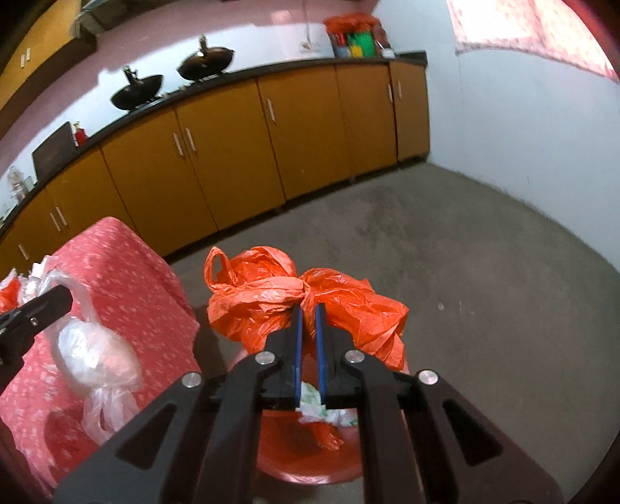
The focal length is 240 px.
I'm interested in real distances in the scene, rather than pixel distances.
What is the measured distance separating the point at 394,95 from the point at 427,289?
1151mm

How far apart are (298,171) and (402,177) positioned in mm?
690

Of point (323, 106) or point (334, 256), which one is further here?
point (323, 106)

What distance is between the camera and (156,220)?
947 mm

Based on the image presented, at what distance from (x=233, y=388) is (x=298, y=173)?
3.940 feet

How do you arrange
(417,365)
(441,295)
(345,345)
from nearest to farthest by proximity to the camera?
(345,345), (417,365), (441,295)

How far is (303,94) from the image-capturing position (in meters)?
0.95

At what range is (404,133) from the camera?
1.32 meters

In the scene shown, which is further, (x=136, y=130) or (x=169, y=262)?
(x=169, y=262)

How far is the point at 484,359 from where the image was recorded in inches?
18.44

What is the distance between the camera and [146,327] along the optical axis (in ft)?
1.12

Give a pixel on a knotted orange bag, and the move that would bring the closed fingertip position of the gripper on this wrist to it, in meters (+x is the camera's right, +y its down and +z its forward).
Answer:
[271, 299], offset (-0.020, -0.013, -0.012)

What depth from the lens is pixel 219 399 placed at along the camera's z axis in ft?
0.20

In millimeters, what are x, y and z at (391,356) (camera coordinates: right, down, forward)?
(45, 56, 115)

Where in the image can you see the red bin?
[306,469]

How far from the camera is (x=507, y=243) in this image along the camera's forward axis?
0.77 m

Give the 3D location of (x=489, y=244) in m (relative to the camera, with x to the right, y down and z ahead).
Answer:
(0.762, -0.035, 0.790)

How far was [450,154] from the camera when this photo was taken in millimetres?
1341

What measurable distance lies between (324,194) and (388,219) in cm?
45.3
